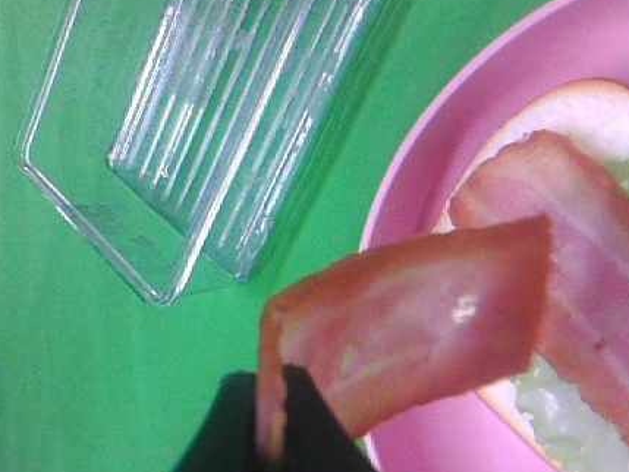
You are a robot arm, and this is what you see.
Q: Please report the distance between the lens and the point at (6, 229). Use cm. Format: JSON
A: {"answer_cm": 43.0}
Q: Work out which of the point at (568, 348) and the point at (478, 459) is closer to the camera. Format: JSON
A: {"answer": "point at (568, 348)"}
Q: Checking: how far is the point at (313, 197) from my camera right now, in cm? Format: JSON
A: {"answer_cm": 29.4}
